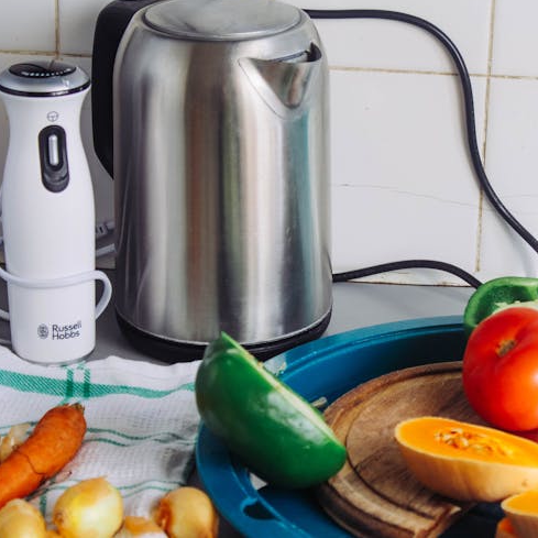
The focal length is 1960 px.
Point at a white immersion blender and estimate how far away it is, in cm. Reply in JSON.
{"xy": [43, 219], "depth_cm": 126.3}
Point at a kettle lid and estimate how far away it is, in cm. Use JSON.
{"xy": [222, 18], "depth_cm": 125.6}
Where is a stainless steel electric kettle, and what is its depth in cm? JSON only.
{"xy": [215, 171], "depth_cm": 125.2}
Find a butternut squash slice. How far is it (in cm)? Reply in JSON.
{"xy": [472, 459], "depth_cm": 109.1}
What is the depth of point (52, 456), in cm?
116.7
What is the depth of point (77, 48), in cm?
141.7
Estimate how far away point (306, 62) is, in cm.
125.0
